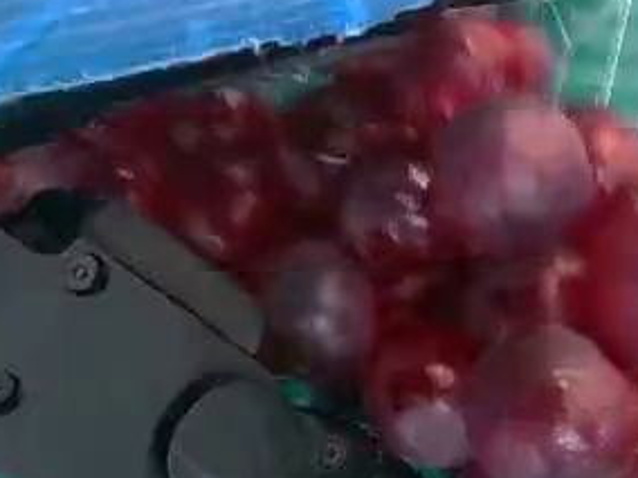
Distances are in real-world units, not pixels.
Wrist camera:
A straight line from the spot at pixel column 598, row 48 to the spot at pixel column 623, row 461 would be 98 mm long.
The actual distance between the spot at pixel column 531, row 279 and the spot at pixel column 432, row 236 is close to 14 mm.
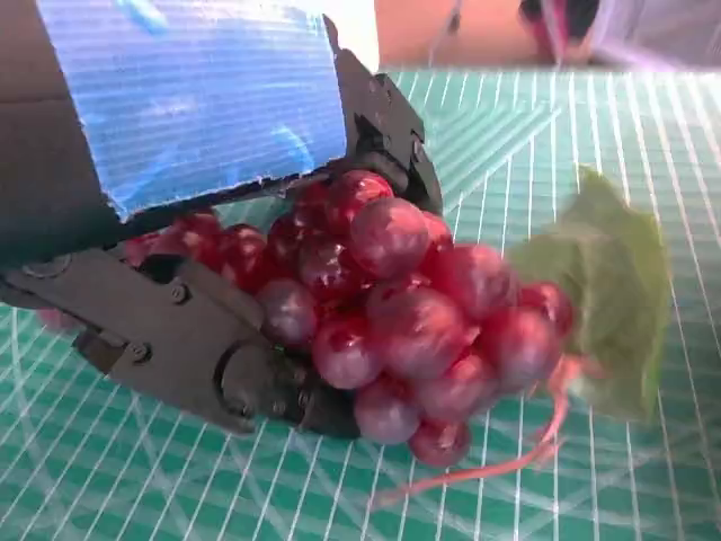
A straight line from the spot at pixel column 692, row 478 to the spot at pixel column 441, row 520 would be 65 mm long.
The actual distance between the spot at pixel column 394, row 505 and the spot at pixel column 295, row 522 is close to 26 mm.
